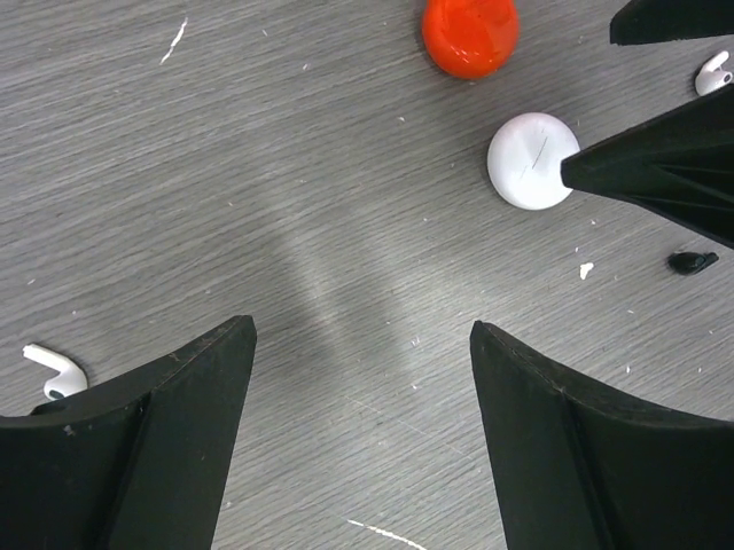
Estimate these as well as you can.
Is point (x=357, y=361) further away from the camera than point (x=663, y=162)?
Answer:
Yes.
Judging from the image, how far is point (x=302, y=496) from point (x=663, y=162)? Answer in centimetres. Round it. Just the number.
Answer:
21
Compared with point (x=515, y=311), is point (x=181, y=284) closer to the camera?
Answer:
Yes.
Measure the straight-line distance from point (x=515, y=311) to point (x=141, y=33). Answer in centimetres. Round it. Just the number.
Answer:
23
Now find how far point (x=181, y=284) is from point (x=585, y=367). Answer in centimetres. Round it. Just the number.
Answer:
22
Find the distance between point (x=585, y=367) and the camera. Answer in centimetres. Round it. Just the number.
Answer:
25
